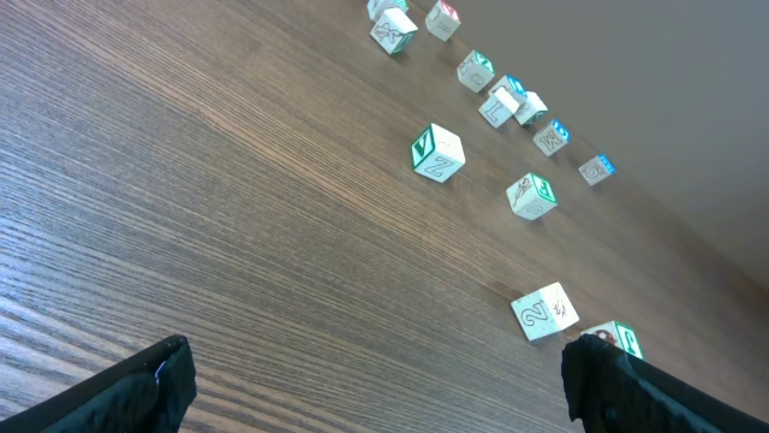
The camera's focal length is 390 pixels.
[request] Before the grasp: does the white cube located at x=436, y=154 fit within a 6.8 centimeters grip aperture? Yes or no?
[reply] Yes
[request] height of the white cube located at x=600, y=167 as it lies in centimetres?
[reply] 3.0 centimeters
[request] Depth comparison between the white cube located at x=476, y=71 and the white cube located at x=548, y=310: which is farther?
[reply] The white cube located at x=476, y=71
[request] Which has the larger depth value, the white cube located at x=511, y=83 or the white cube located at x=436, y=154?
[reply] The white cube located at x=511, y=83
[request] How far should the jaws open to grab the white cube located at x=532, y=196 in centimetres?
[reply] 4.3 centimeters
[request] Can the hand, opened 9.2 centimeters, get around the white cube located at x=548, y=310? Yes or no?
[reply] Yes
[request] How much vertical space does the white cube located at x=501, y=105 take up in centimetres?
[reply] 2.9 centimeters
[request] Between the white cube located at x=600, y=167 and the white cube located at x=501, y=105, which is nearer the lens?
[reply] The white cube located at x=501, y=105
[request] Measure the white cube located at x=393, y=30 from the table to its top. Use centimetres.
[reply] 3.0 centimeters
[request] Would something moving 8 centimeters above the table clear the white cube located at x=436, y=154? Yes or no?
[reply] Yes
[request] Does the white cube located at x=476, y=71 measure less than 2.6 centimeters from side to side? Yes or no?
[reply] No
